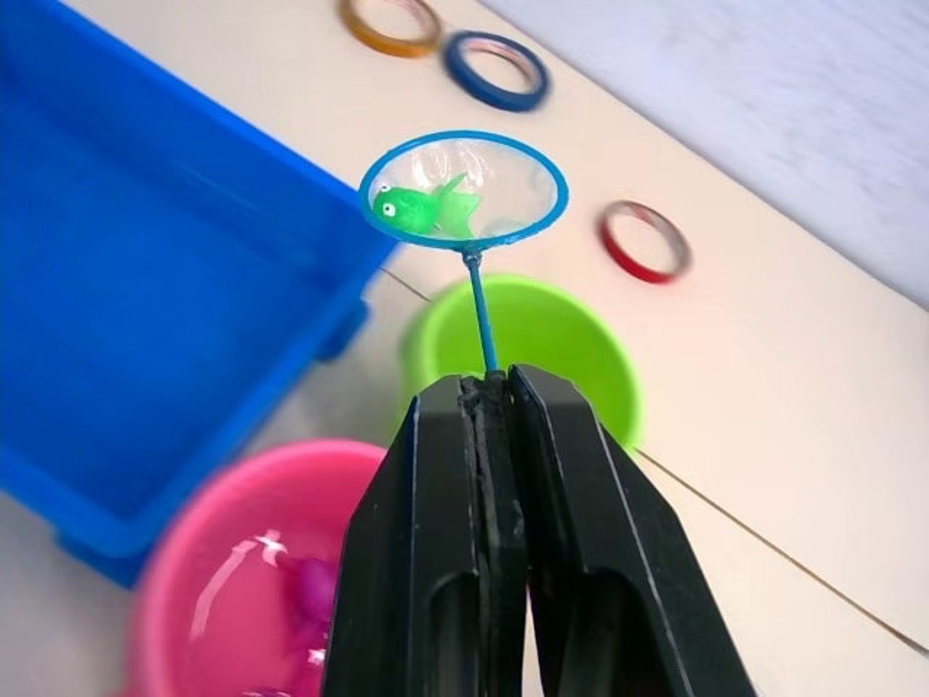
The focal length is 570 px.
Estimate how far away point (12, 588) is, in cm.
20.9
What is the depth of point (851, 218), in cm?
57.0
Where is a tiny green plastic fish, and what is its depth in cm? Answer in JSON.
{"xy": [414, 211], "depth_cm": 19.6}
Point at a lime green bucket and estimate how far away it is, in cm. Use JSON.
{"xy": [543, 330], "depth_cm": 30.0}
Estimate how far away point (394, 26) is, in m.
0.490
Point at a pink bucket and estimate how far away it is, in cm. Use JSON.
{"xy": [208, 638], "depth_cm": 21.8}
